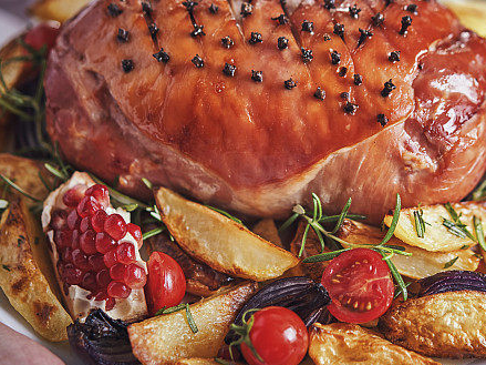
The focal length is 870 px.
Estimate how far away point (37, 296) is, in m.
0.387
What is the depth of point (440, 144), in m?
0.417
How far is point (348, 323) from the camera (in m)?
0.389
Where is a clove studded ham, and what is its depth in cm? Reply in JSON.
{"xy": [275, 89], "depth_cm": 40.8}
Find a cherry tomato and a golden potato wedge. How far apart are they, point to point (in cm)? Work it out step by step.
Cherry tomato: pixel (358, 285), depth ≈ 38.2 cm
Golden potato wedge: pixel (401, 262), depth ≈ 40.6 cm
Offset across the image ≈ 2.2 cm
Depth offset = 40.6 - 38.2 = 2.4 cm
Distance = sqrt(offset across the image^2 + depth offset^2) = sqrt(2.2^2 + 2.4^2) = 3.3 cm
